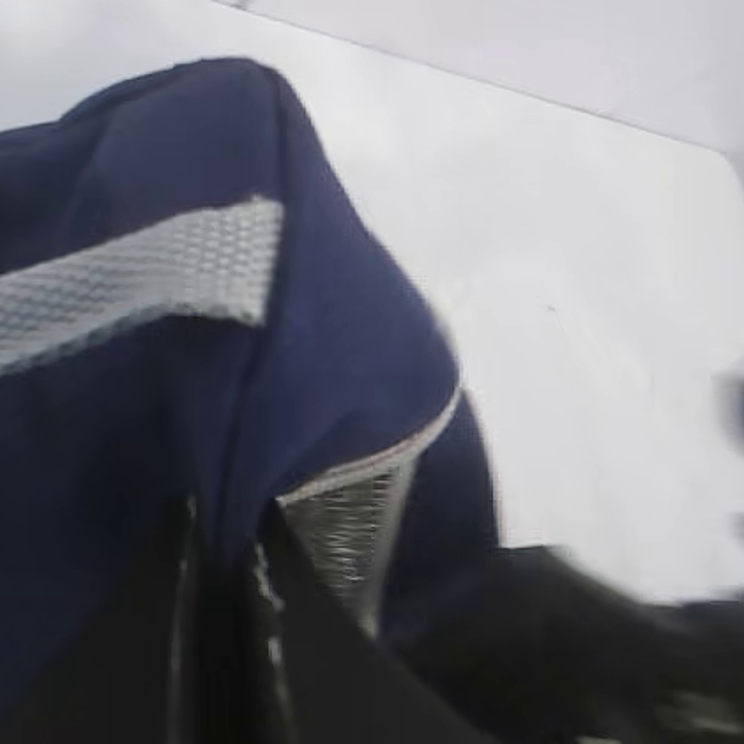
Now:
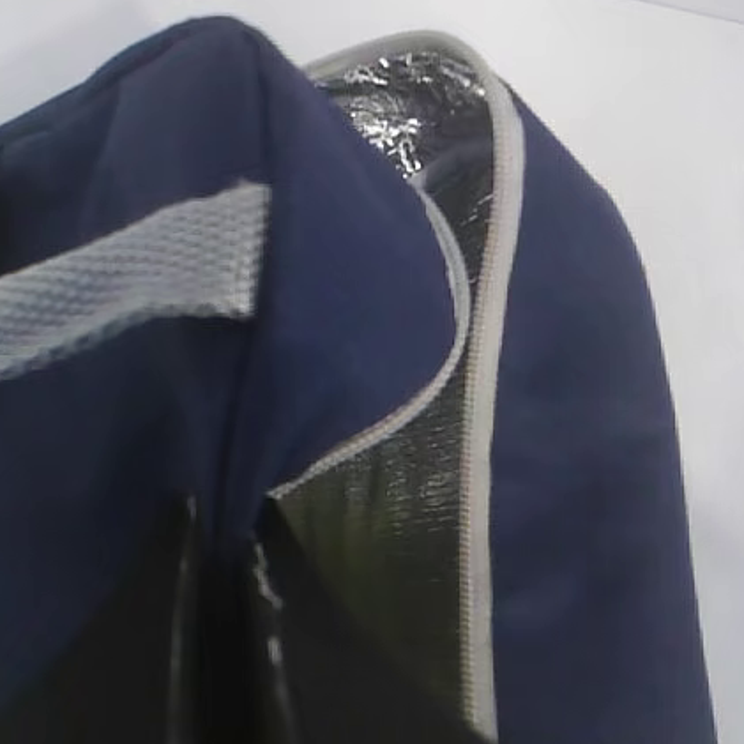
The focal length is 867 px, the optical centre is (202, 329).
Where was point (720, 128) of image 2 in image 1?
[511, 192]
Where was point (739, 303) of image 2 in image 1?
[525, 354]
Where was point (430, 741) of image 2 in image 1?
on the gripper
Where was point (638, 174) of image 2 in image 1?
[436, 230]
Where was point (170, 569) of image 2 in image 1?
on the gripper
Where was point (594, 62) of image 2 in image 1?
[398, 125]
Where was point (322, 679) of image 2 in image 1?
on the gripper
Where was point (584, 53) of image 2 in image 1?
[389, 116]
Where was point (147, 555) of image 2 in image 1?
on the gripper
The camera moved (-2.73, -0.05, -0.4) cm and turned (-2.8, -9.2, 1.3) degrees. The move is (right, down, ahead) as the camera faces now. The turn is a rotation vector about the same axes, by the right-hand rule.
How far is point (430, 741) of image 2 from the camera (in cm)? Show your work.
Same point in image 1: it moves with the camera, so can't triangulate
Estimated depth ≈ 6.5 cm
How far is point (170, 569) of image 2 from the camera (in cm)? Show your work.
Same point in image 1: it moves with the camera, so can't triangulate
Estimated depth ≈ 9.4 cm
